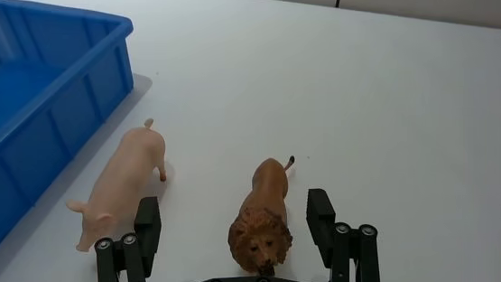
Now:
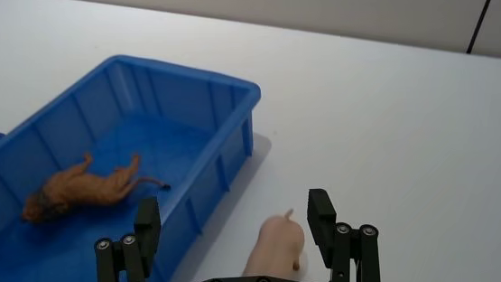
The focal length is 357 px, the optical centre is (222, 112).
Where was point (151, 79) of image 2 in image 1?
[26, 22]
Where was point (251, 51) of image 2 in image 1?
[142, 7]
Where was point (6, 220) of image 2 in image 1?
out of view
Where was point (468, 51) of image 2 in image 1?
[337, 6]
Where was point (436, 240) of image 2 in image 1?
[288, 147]
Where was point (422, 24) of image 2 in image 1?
out of view
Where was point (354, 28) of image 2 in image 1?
out of view
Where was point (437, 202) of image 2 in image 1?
[293, 118]
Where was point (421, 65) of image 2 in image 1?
[295, 16]
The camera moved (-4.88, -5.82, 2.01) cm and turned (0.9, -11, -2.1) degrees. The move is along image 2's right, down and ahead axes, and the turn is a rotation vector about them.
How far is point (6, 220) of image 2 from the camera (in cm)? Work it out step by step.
Match in image 1: out of view, so can't triangulate
Depth ≈ 30.3 cm
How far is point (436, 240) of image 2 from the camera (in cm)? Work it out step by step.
Match in image 1: (288, 147)
Lens distortion: small
Corrected for the turn = (288, 147) rotated by (-0.9, 11, 2.1) degrees = (361, 159)
Shift in y = 159 − 240 = -81 px
Pixels from centre = 159 − 112 = 47 px
Depth = (focal length × move down − pixels from centre × move ahead) / shift = (357 × (-5.82) − 47 × 2.01) / (-81) = (-2077.74 − 94.47) / (-81) = -2172.21 / (-81) = 26.8 cm
